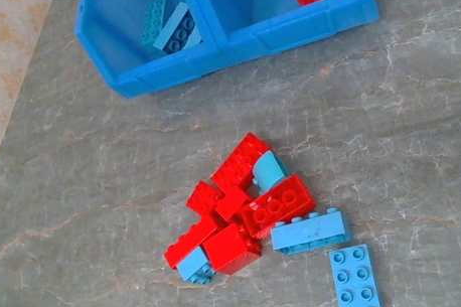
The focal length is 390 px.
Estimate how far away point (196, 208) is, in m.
0.406
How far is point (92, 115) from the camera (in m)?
0.558
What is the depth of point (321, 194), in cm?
36.7
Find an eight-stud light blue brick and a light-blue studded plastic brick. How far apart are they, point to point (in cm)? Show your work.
Eight-stud light blue brick: at (319, 231), depth ≈ 32.7 cm
Light-blue studded plastic brick: at (352, 271), depth ≈ 31.8 cm
Offset in the image plane ≈ 4.1 cm
Depth offset = 32.7 - 31.8 = 0.9 cm
Total distance = sqrt(offset in the image plane^2 + depth offset^2) = sqrt(4.1^2 + 0.9^2) = 4.2 cm
